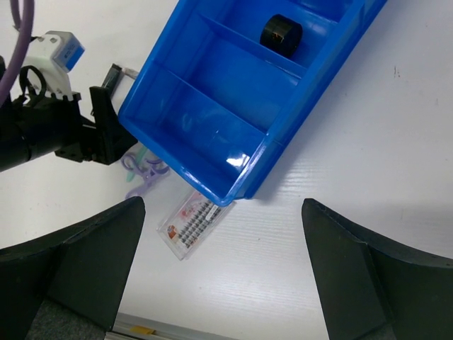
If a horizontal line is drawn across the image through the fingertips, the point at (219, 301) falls below it.
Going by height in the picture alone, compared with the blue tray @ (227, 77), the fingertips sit lower.
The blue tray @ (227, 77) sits 0.285 meters from the gripper's fingertips.
